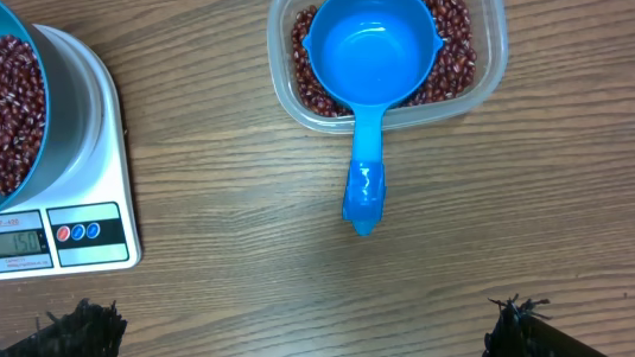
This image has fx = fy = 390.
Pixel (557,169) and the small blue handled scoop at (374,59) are 18 cm apart.
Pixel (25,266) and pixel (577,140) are 50 cm apart.
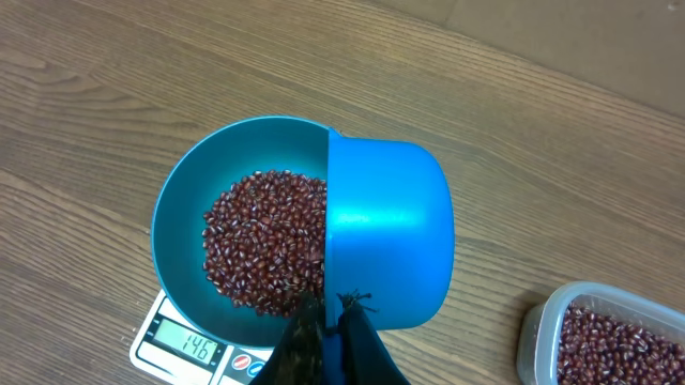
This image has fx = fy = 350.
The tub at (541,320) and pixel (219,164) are 29 cm apart.
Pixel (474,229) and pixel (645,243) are 19 cm apart.
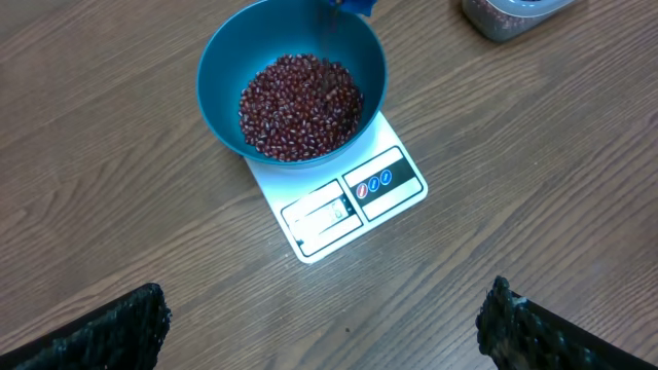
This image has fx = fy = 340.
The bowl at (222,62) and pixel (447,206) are 27 cm apart.
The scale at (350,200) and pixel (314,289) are 10 cm apart.
